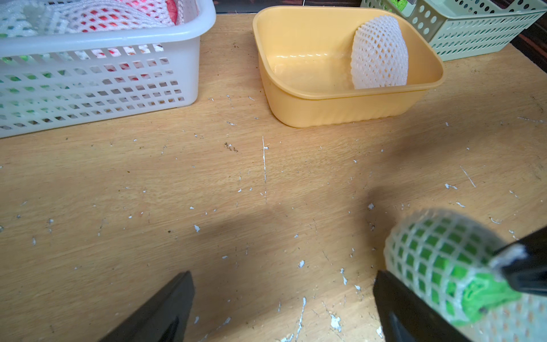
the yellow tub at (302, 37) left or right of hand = right
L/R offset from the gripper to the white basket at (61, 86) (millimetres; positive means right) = -189
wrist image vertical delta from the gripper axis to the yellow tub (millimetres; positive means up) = +129
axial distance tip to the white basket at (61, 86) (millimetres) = 117
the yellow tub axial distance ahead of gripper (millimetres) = 282
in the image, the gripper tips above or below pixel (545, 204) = below
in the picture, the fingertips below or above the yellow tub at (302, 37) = below
